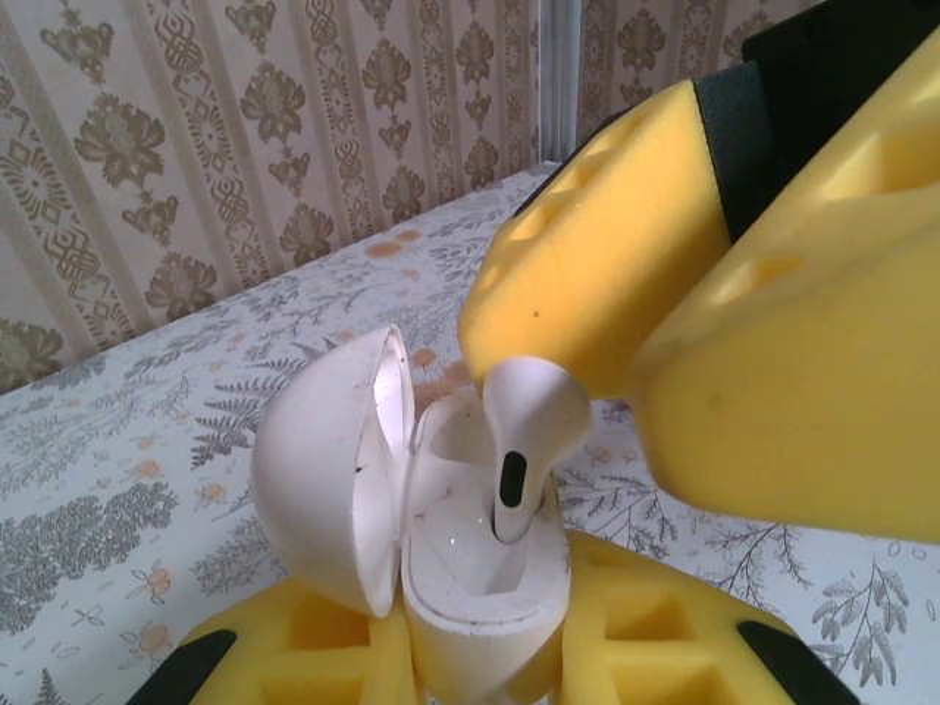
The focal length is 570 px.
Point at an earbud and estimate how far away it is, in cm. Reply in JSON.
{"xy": [536, 407], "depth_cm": 7.3}
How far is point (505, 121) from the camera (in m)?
0.79
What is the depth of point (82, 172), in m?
0.45
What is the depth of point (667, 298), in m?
0.10
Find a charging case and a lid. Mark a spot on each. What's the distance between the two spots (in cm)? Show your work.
Charging case: pixel (373, 503), depth ≈ 6.5 cm
Lid: pixel (334, 434), depth ≈ 6.4 cm
Offset in the image plane ≈ 0.9 cm
Depth offset = 6.5 - 6.4 = 0.1 cm
Distance = sqrt(offset in the image plane^2 + depth offset^2) = sqrt(0.9^2 + 0.1^2) = 0.9 cm
